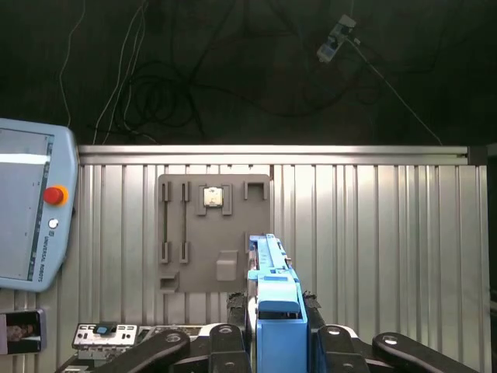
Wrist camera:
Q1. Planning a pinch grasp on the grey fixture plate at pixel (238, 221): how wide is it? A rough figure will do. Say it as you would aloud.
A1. Twenty centimetres.

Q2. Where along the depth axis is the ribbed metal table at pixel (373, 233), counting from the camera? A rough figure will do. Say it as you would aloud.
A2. Fifty-eight centimetres.

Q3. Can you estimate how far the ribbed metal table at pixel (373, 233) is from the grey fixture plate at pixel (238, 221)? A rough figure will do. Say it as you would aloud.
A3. Twenty-six centimetres.

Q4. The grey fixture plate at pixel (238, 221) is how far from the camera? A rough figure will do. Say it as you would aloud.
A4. Fifty-seven centimetres.

